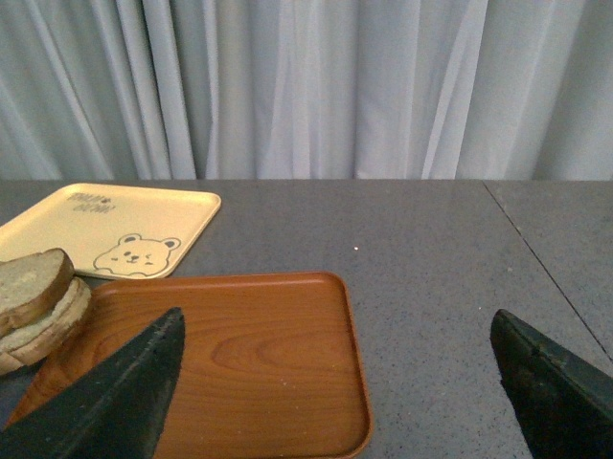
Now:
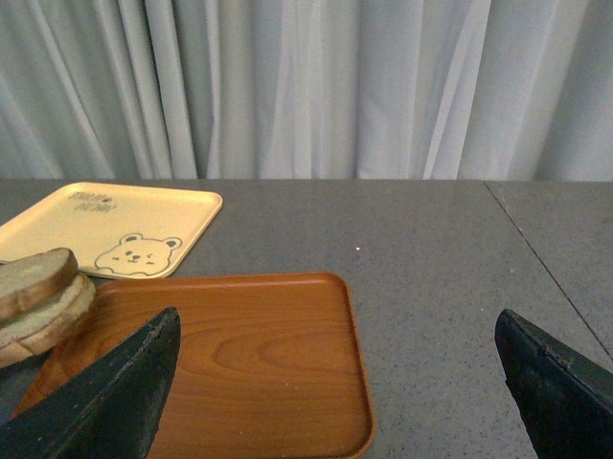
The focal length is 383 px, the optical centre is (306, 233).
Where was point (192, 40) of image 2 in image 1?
[191, 41]
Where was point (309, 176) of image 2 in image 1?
[308, 176]
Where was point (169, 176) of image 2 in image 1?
[167, 177]
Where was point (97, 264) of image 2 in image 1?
[96, 265]
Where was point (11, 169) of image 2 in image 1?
[10, 170]
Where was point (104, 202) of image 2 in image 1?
[103, 203]
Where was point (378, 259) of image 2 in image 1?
[377, 259]
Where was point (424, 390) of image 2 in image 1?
[422, 389]
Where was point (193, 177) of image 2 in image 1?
[192, 177]
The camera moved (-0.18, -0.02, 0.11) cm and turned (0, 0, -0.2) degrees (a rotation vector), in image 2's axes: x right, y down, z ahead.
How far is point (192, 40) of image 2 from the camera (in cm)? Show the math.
Same point in image 1: (191, 41)
Lens distortion: small
Without the rotation = (191, 41) rotated by (0, 0, 0.2) degrees = (192, 41)
Disparity in y = 41 - 40 = 1 px, too small to triangulate
Estimated depth ≈ 59.5 cm
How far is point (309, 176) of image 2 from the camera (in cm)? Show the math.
Same point in image 1: (308, 176)
Lens distortion: small
Without the rotation = (308, 176) rotated by (0, 0, 0.2) degrees = (308, 176)
Disparity in x = 308 - 309 = -1 px, too small to triangulate
Estimated depth ≈ 71.1 cm
